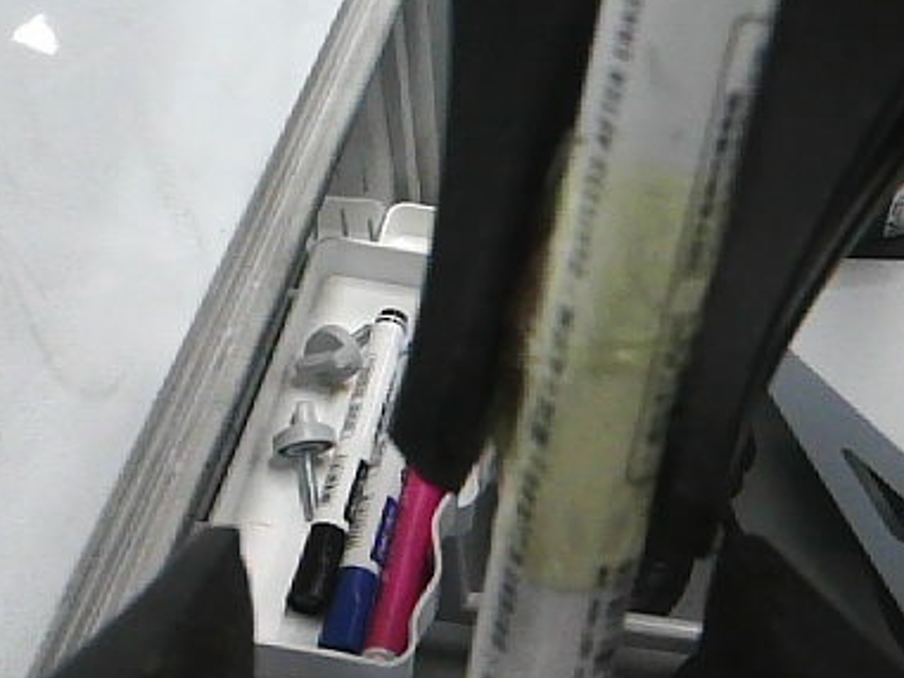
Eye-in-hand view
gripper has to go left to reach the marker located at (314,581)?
Yes.
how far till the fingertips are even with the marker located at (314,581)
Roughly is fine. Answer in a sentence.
In the pointing direction, the distance still to close between the jaws and the marker located at (314,581) is 28 centimetres.
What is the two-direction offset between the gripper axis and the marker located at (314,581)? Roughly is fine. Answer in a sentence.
To center the marker located at (314,581) on the tool axis, the gripper moves 6 centimetres to the left and 19 centimetres down.
